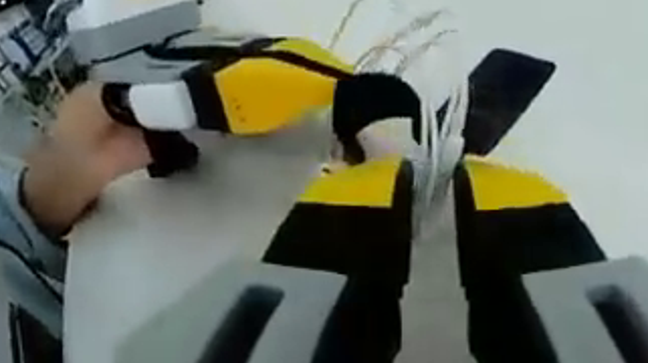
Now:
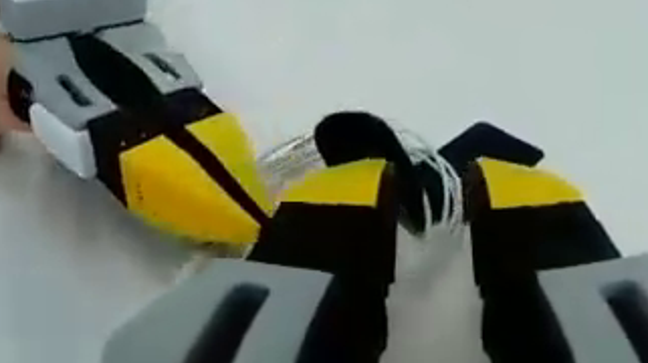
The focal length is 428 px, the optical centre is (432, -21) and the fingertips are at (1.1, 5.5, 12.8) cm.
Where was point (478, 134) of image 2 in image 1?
[494, 61]
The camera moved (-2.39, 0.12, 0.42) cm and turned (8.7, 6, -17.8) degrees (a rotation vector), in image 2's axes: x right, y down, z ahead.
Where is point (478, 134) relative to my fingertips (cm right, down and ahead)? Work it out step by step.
Match in image 1: (494, 61)
Lens distortion: small
Without the rotation = (494, 61) rotated by (-8.7, -6, 17.8) degrees = (412, 138)
Shift in x = 412 - 478 = -66 px
Pixels from centre = 412 - 432 = -20 px
Depth = (focal length × move right - pixels from centre × move ahead) / shift = (428 × (-2.39) - (-20) × 0.42) / (-66) = (-1022.92 - (-8.4)) / (-66) = -1014.52 / (-66) = 15.4 cm
Right of the camera ≈ 1.7 cm
Down from the camera ≈ 5.9 cm
From the fingertips = (right, down, depth) - fingertips = (1.7, 5.9, 15.4) - (1.1, 5.5, 12.8) = (0.6, 0.4, 2.6) cm
Would the fingertips close on that exact spot? no
